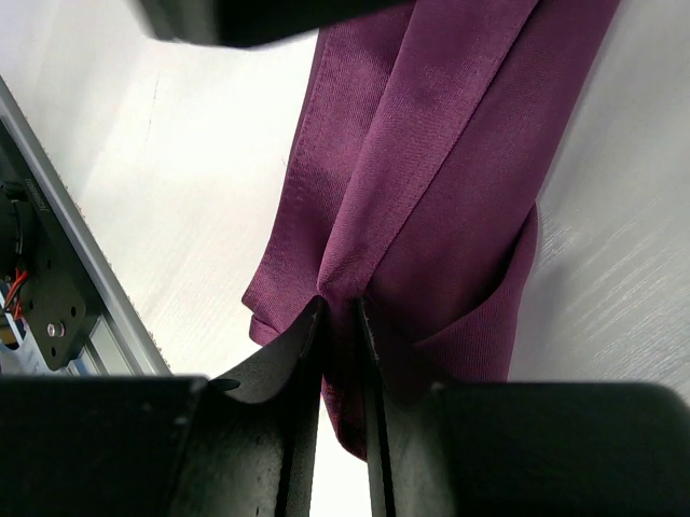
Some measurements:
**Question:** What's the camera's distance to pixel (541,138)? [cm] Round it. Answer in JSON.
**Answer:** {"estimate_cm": 12}

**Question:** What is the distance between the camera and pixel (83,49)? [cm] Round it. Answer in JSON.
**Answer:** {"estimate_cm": 25}

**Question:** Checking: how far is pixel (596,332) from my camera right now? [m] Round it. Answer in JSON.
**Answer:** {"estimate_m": 0.12}

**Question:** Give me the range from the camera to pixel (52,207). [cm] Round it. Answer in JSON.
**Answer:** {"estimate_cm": 28}

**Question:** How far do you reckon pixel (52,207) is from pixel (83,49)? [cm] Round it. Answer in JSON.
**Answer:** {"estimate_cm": 10}

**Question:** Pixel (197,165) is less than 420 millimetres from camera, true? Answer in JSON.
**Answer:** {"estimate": true}

